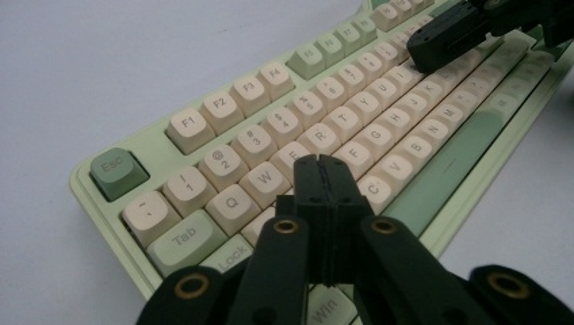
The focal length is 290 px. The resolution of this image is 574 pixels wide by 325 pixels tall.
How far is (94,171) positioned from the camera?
0.12 meters

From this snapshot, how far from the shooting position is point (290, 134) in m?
0.15

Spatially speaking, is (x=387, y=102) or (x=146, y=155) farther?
(x=387, y=102)

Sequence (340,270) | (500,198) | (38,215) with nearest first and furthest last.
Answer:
1. (340,270)
2. (38,215)
3. (500,198)

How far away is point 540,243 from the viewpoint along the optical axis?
15.8 cm

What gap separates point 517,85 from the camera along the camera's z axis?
0.627 feet

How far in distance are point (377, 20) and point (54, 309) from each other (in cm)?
25.7

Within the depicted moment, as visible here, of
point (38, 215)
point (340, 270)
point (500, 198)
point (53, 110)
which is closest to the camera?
point (340, 270)

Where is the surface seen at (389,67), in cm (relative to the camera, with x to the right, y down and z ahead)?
(6.7, -6.3, 19.2)

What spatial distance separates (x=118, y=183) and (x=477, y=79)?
0.22m

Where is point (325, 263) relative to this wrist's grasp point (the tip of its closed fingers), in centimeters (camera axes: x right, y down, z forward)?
(0.0, 1.8, -4.0)

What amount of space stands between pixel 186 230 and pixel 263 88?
3.35 inches

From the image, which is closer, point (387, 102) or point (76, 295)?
point (76, 295)

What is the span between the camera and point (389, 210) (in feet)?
0.44

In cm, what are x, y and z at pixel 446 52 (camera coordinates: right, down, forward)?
(9.7, -6.8, 17.9)

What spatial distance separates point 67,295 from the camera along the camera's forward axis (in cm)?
13.0

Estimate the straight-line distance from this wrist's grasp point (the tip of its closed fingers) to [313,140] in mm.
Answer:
42

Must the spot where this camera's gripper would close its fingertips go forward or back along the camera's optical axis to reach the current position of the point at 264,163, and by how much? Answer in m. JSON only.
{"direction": "forward", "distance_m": 0.027}

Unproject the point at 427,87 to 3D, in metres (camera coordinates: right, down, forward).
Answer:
(0.087, -0.047, 0.182)

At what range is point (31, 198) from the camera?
157 millimetres

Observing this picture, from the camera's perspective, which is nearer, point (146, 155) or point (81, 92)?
point (146, 155)

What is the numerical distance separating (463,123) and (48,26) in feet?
1.08

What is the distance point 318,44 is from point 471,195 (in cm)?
12.5

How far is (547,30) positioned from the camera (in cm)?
16.5

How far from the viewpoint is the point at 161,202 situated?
0.397ft

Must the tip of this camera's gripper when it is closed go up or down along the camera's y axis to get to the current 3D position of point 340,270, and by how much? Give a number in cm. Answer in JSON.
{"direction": "down", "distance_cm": 2.0}

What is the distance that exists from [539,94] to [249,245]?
8.54 inches
